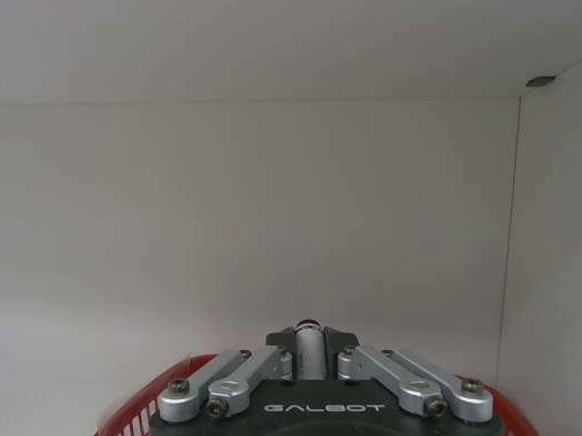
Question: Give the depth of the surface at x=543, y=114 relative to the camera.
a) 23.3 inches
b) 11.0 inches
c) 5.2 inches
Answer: b)

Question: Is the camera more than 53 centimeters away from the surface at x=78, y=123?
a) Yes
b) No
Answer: b)

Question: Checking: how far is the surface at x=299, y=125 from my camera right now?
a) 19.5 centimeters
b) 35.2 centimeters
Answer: b)

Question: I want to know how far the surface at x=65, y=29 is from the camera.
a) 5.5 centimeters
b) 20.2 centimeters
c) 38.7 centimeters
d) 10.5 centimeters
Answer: b)

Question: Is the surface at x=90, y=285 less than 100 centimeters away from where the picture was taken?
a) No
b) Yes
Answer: b)

